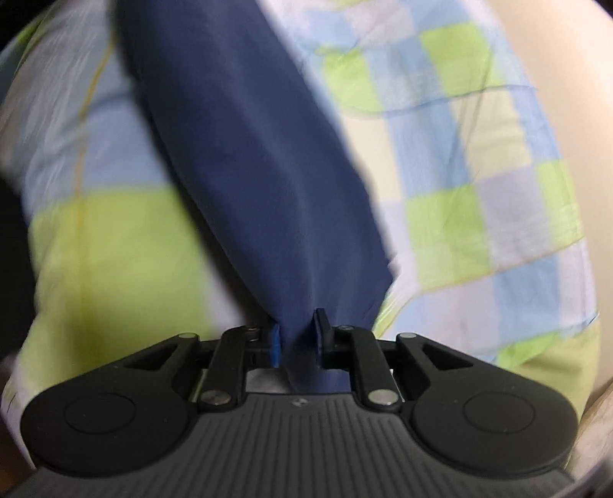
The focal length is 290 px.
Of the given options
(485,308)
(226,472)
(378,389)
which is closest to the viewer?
(226,472)

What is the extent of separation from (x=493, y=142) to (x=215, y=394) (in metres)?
0.525

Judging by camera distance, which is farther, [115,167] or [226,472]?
[115,167]

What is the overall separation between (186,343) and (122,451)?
0.047 metres

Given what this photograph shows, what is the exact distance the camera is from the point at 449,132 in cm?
42.2

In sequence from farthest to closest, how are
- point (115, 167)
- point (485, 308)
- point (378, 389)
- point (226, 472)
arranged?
point (485, 308), point (115, 167), point (378, 389), point (226, 472)

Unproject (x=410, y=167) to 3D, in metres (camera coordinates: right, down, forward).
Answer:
(0.166, -0.152, 0.436)

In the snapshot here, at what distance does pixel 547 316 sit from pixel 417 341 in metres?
0.380

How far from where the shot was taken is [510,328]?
1.069 ft

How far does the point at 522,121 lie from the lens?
0.381m

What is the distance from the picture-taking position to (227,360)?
76 mm

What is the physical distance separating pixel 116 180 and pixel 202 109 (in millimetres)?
51

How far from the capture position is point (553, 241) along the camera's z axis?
319mm

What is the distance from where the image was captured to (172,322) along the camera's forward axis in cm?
11.6

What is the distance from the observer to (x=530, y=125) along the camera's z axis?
0.378 m

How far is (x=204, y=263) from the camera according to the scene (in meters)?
0.131

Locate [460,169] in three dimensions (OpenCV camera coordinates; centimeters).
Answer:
(24.5, -14.8, 40.4)

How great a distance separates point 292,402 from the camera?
6.0cm

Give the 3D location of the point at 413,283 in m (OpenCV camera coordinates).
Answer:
(0.146, 0.033, 0.387)

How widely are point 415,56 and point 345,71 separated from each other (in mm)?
160

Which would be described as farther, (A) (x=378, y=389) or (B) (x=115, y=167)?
(B) (x=115, y=167)

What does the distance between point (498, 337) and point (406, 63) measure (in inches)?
21.34
